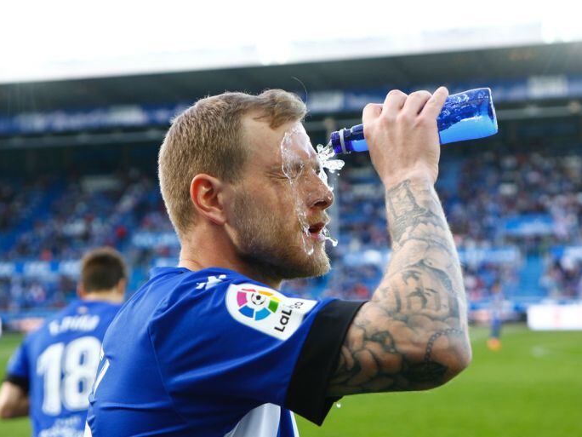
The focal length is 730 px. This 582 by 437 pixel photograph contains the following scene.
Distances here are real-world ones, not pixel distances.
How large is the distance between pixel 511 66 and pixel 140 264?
758 inches

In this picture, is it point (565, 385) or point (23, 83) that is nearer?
point (565, 385)

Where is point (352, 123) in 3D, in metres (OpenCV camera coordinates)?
(2.88, -4.45, 34.13)

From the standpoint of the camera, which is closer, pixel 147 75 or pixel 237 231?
pixel 237 231

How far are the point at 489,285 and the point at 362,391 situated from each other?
2999 cm

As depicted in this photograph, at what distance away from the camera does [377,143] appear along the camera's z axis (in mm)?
1749

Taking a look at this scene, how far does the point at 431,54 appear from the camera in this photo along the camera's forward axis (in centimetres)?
3038

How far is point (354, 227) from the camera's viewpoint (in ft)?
115

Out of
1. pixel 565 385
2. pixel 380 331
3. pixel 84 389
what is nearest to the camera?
pixel 380 331

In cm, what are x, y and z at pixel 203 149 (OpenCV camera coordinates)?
(-23, -18, 189)

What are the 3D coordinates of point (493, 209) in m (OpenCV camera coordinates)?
(9.39, -0.39, 33.78)

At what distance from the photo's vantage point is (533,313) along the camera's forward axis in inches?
1066

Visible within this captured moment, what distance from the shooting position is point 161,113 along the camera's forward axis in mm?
34879

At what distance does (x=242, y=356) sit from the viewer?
1556 mm

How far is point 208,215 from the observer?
1934mm

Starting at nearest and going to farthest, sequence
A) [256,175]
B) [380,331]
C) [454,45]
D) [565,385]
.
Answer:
[380,331], [256,175], [565,385], [454,45]

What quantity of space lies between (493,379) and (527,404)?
293 centimetres

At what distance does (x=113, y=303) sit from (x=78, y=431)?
901 millimetres

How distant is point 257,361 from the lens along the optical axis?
154 cm

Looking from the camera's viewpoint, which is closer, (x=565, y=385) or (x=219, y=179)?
(x=219, y=179)

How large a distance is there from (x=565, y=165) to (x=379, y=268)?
11.0 metres

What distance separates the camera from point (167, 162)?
2008 millimetres

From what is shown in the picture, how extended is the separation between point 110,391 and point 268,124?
2.53 feet
